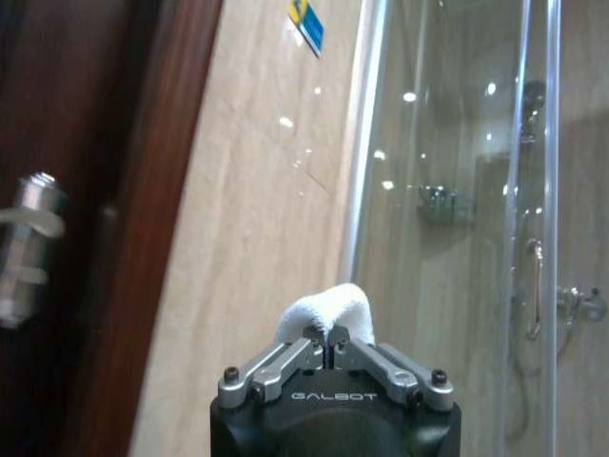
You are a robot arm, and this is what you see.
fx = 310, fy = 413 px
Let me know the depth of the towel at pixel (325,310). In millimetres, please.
181 millimetres
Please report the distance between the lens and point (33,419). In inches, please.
14.6 inches
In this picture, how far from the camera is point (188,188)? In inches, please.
18.0 inches
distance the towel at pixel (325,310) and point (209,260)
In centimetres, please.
35.3 centimetres
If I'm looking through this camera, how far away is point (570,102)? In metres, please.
1.336 metres
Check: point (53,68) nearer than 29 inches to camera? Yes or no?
Yes
